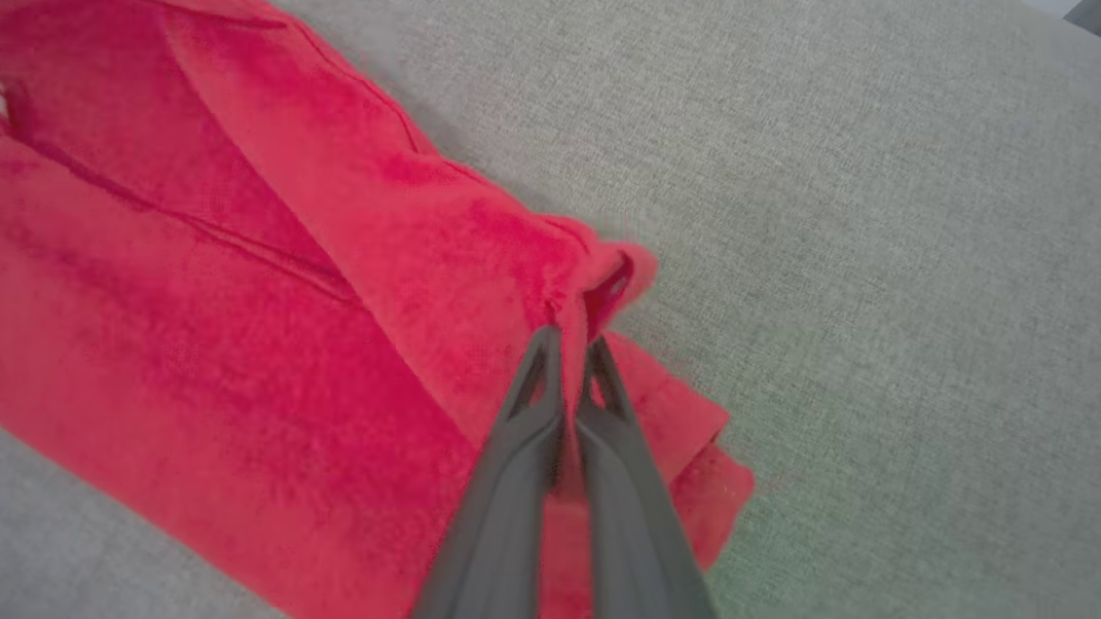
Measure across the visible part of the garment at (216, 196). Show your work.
Actual size: about 15.4 cm
Opposite edges: (46, 454), (319, 41)
Size in the image = sqrt((319 - 46)^2 + (454 - 41)^2) = 495 px
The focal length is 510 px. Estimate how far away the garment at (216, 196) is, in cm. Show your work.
Distance from the camera = focal length * actual size / size in the image = 510 * 15.4 / 495 = 15.9 cm
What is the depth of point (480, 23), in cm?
20.0
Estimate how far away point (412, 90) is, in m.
0.189
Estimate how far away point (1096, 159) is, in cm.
19.6
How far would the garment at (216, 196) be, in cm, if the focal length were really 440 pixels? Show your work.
Distance from the camera = focal length * actual size / size in the image = 440 * 15.4 / 495 = 13.7 cm
